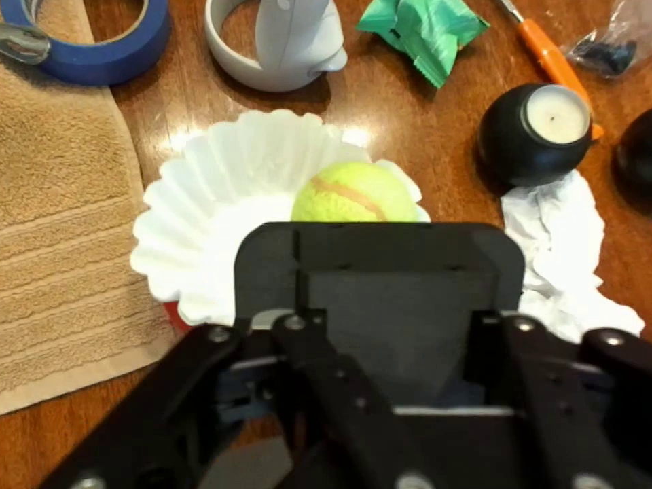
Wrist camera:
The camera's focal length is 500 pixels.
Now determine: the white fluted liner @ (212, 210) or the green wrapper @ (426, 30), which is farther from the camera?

the green wrapper

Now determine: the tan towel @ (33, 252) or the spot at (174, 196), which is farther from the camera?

the tan towel @ (33, 252)

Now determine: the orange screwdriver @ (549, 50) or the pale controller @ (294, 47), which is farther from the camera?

the orange screwdriver

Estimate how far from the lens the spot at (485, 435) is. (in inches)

3.6 inches

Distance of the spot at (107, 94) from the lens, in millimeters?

324 millimeters

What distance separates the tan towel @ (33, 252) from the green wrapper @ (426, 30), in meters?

0.293 meters

